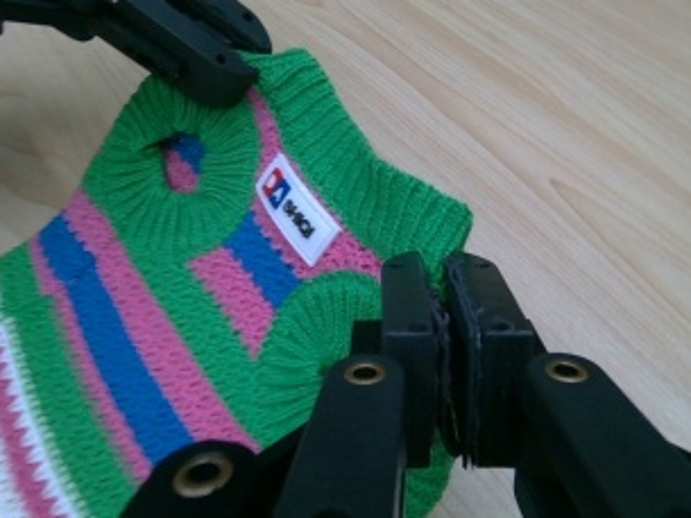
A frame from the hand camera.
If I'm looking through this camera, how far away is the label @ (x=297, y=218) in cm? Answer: about 14.7 centimeters
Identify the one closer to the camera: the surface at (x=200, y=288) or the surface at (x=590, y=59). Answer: the surface at (x=200, y=288)
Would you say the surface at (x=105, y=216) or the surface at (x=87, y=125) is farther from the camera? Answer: the surface at (x=87, y=125)
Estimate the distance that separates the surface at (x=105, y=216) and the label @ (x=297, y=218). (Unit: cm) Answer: about 8.0 centimeters
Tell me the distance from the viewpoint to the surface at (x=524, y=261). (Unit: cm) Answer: about 18.2 centimeters
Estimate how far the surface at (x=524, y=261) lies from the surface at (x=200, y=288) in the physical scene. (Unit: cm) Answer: about 11.6 centimeters
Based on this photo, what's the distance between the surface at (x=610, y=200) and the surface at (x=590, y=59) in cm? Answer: about 9.0 centimeters
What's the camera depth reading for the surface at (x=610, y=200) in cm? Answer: about 19.2 centimeters
